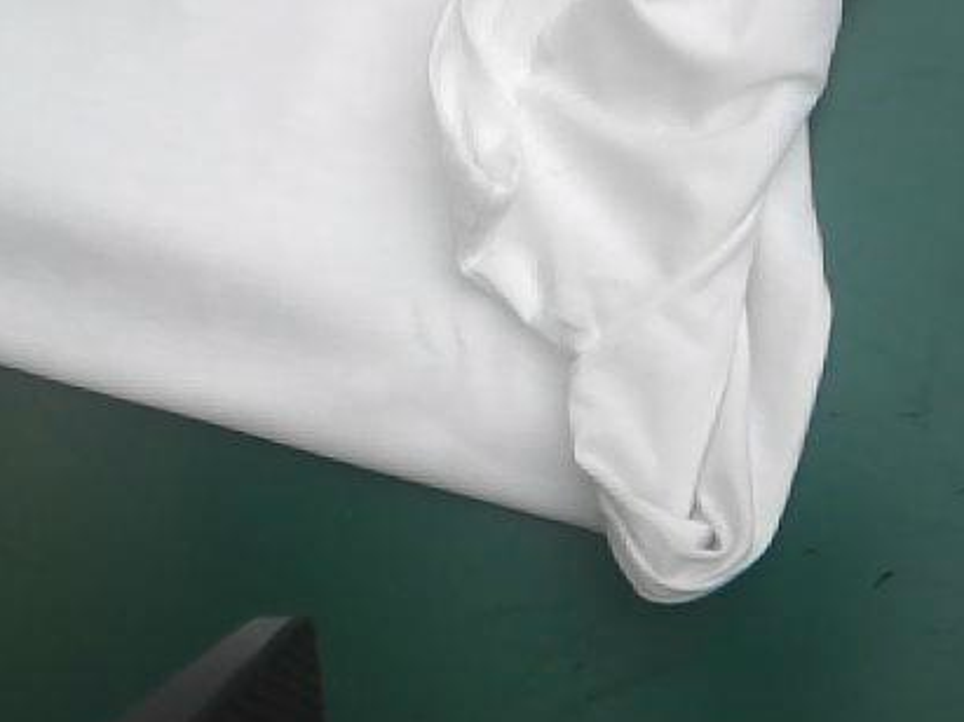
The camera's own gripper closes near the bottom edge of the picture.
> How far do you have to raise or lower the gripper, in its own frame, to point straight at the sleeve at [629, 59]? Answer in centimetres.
5.0 up
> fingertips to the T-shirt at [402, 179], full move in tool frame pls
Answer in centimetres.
6.0 left; 2.0 up; 19.0 forward
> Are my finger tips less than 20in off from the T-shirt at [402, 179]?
Yes
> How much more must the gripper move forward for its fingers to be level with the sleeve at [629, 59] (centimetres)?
18.0
